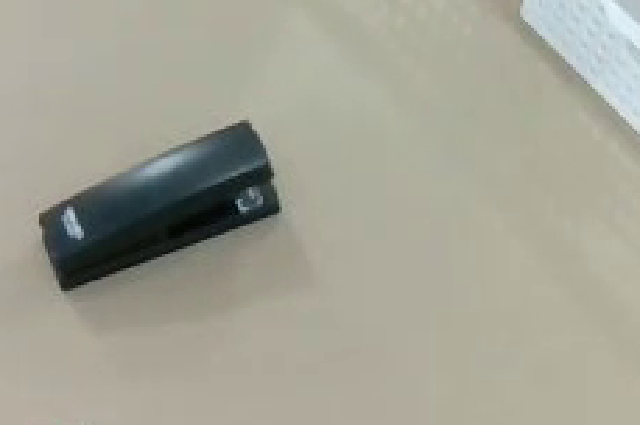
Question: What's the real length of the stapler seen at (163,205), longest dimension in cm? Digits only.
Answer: 11.4

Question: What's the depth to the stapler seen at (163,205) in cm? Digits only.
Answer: 47.5

